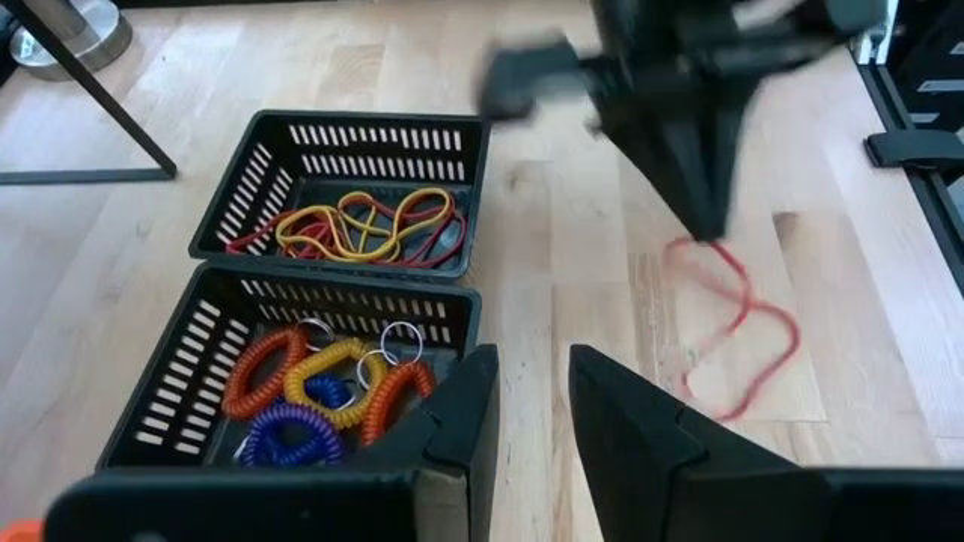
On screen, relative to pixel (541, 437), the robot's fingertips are higher.
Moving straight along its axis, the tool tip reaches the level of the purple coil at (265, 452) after 10.3 centimetres.
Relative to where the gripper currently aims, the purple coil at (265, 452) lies 12.1 centimetres to the left and 11.2 centimetres down.
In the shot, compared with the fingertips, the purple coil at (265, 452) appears lower.
